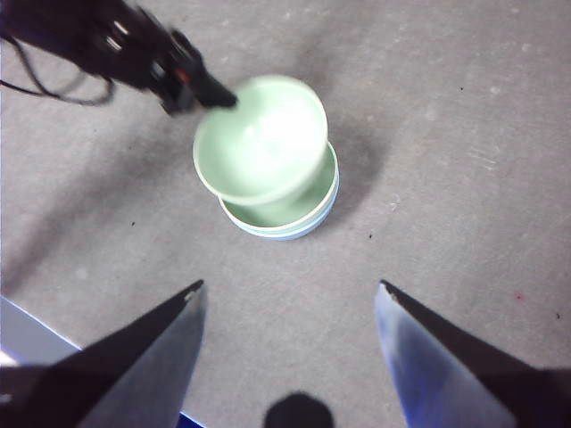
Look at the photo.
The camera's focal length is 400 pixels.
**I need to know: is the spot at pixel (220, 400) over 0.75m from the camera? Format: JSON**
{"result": false}

